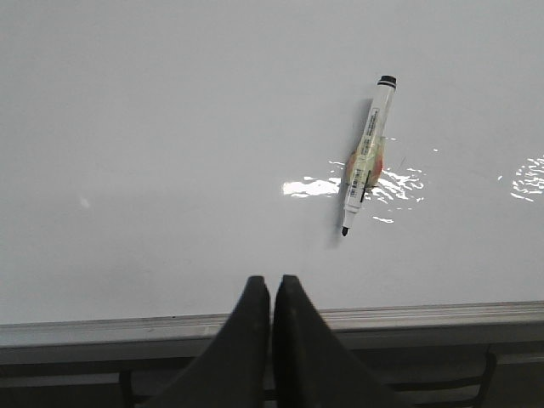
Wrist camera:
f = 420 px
Looking down the gripper's axis, the fingertips are behind the marker at pixel <365, 153> by 23.0 centimeters.
The lateral offset of the marker at pixel <365, 153> from the gripper fingertips is 7.9 centimeters right.
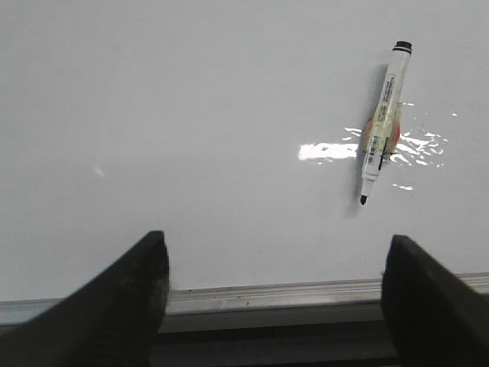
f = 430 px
Looking down the gripper's axis, the fingertips are behind the marker at pixel <382, 132> by 22.5 centimeters.
The lateral offset of the marker at pixel <382, 132> from the gripper fingertips is 8.7 centimeters right.
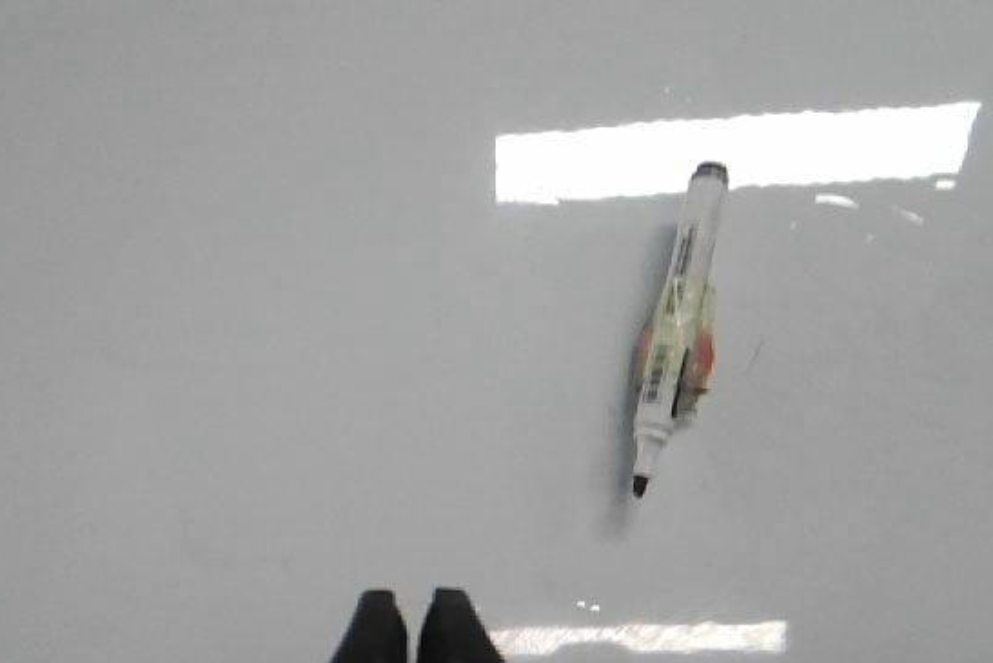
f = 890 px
Looking down the gripper's axis, the fingertips are behind the marker at pixel <676, 349> by 22.4 centimeters.
The lateral offset of the marker at pixel <676, 349> from the gripper fingertips is 10.2 centimeters right.
